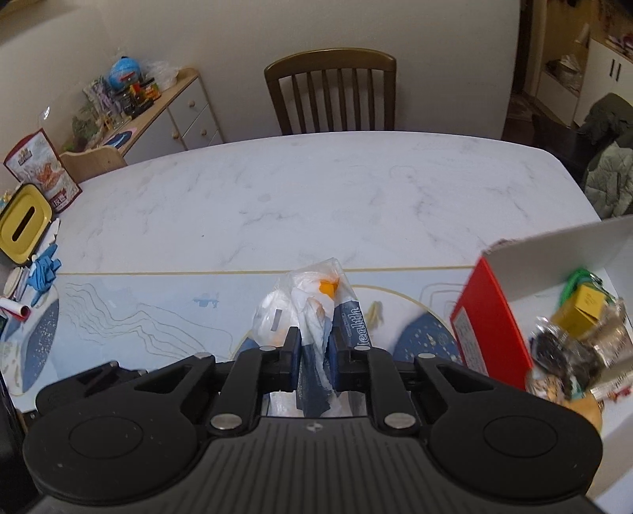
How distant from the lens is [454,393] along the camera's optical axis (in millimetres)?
63

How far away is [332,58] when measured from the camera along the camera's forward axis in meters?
0.824

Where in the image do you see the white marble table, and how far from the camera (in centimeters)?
(316, 189), 42.1 centimeters

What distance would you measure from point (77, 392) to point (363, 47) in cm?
119.8

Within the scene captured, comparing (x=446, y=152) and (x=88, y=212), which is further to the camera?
(x=88, y=212)

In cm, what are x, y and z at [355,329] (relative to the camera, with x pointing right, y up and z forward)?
(1.8, -2.9, 12.8)

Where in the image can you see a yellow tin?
(23,221)

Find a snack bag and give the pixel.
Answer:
(41, 169)

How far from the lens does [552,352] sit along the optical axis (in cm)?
20.3

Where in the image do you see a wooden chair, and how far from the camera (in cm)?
(332, 61), 83.0 cm

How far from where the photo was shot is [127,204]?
496 mm

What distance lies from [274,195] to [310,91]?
2.425 ft

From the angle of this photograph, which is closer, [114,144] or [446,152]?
[446,152]

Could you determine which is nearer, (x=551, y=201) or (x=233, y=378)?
(x=233, y=378)

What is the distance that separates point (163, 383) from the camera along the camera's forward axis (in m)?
0.073

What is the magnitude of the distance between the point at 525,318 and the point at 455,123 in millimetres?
1136

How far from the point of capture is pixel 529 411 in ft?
0.162

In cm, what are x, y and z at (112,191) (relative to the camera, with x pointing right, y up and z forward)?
(-45.6, 16.3, 54.4)

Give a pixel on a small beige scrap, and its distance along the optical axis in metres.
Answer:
[376,312], 0.299 metres

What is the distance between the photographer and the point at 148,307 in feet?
1.130

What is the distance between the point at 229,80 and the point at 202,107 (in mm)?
154

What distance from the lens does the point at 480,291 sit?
203 mm
